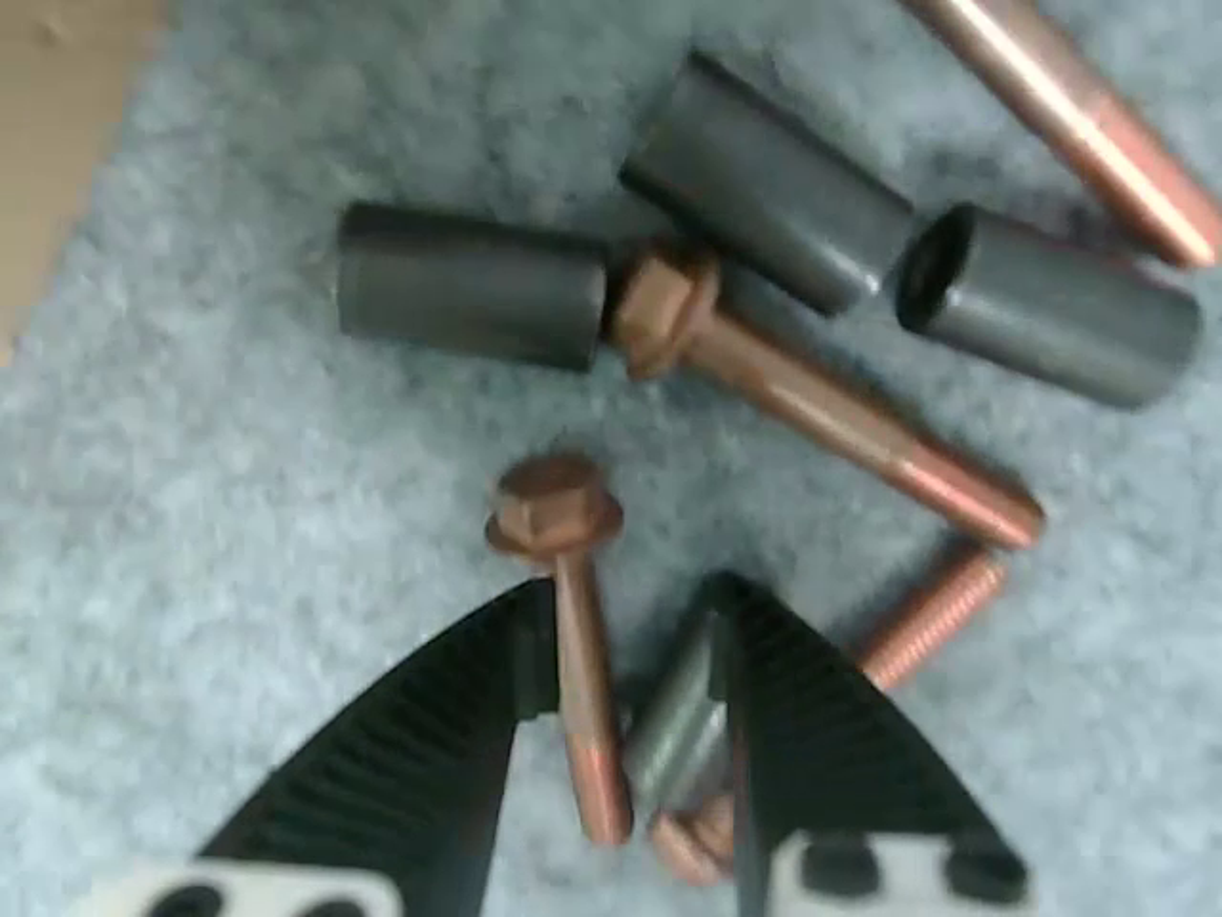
How long is the dark sleeve at x=474, y=289 in reality?
3.4 cm.
Width across the dark sleeve at x=474, y=289, please.
1.7 cm.
Depth to the copper bolt, please.
13.8 cm.
Kindly provide the distance between the grey sleeve at x=671, y=736 and the copper bolt at x=579, y=667.
1.8 cm.
